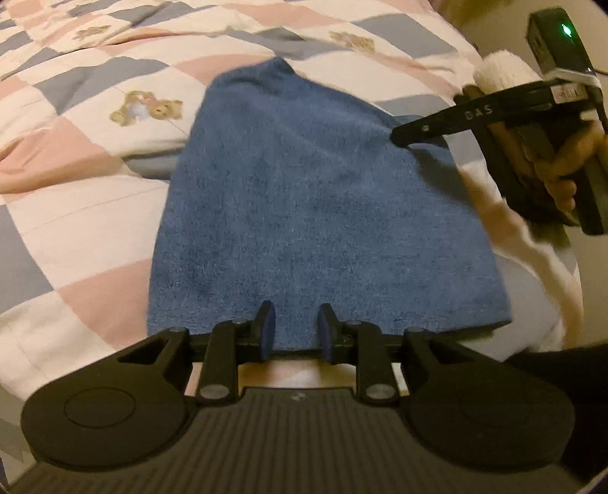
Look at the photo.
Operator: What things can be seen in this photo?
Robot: A blue cloth on a patchwork-patterned bedspread, a black gripper in front, and a hand holding another black device with a green light.
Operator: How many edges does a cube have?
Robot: Twelve edges
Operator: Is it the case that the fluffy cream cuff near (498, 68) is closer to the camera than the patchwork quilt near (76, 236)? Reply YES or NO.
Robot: NO
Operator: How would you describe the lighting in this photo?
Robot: Soft, warm indoor light
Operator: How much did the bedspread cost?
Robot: The photo doesn't show what the bedspread cost, so I can't tell.
